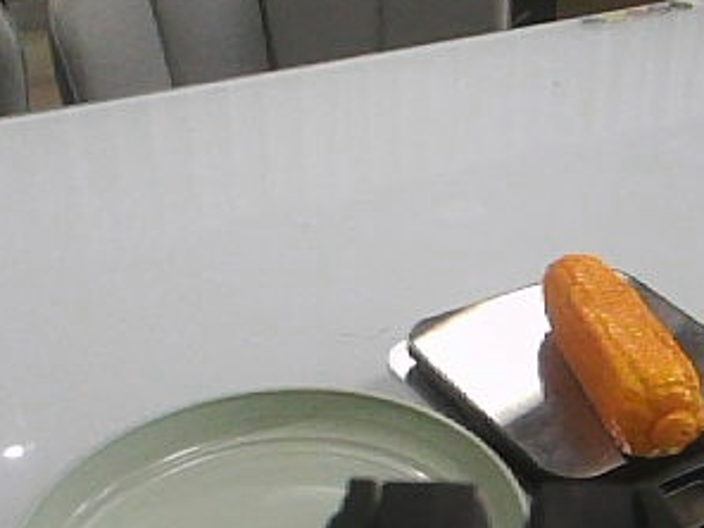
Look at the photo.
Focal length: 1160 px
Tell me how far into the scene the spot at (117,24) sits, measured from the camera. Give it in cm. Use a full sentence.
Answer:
The range from the camera to the spot at (117,24) is 117.0 centimeters.
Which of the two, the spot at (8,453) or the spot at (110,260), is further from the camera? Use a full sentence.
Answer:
Measured from the camera, the farther of the spot at (8,453) and the spot at (110,260) is the spot at (110,260).
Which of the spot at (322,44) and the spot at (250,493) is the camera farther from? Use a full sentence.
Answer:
Of the spot at (322,44) and the spot at (250,493), the one sitting further away is the spot at (322,44).
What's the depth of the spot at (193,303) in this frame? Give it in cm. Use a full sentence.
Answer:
The camera is separated from the spot at (193,303) by 66.9 centimeters.
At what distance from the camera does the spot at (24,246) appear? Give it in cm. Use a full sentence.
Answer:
The spot at (24,246) is at a depth of 73.3 centimeters.
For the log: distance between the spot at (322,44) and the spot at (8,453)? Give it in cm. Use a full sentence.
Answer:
Measured in 3D, the distance from the spot at (322,44) to the spot at (8,453) is 83.5 centimeters.
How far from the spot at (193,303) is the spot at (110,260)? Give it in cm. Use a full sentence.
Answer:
The real-world distance between the spot at (110,260) and the spot at (193,303) is approximately 7.5 centimeters.
